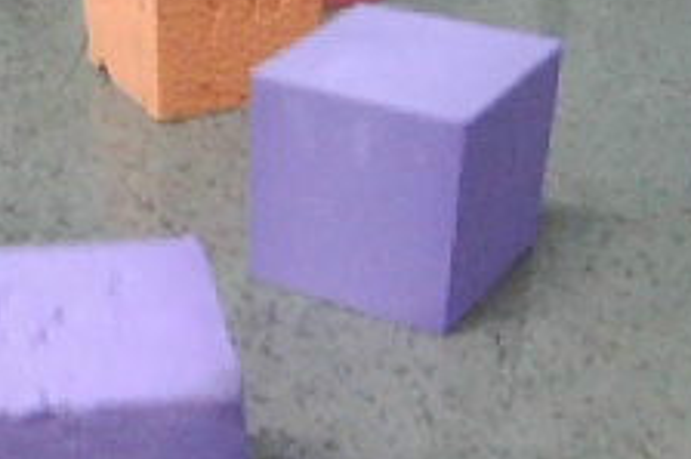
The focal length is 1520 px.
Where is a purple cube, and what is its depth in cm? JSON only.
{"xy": [399, 124], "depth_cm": 36.2}
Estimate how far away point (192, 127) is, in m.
0.50
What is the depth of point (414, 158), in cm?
36.4
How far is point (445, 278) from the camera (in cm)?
37.5
